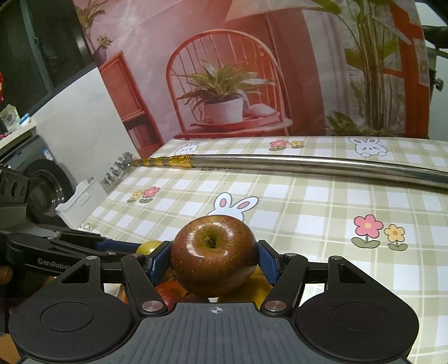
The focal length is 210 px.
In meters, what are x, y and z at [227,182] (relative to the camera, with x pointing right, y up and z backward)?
(0.022, 0.024, -0.385)

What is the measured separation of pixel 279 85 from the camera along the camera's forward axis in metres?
0.557

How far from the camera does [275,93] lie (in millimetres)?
579

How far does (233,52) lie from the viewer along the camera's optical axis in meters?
0.530

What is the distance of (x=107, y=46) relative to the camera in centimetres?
62.4

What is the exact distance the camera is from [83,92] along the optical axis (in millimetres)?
1047

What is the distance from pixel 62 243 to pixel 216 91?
0.653m

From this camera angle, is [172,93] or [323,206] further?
[172,93]

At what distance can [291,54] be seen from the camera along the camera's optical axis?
1.549 ft

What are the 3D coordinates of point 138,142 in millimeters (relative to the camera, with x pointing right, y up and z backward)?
(-363, 253, -927)

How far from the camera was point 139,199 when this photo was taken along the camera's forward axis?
44.3 centimetres

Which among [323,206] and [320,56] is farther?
[320,56]

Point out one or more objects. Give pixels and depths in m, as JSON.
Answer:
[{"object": "red apple", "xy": [213, 260], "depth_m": 0.117}]

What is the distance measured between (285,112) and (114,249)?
0.619m

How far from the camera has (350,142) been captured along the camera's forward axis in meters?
0.360

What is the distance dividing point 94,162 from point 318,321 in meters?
1.563

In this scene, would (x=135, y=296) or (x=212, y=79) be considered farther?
(x=212, y=79)

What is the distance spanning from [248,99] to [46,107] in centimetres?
140.0
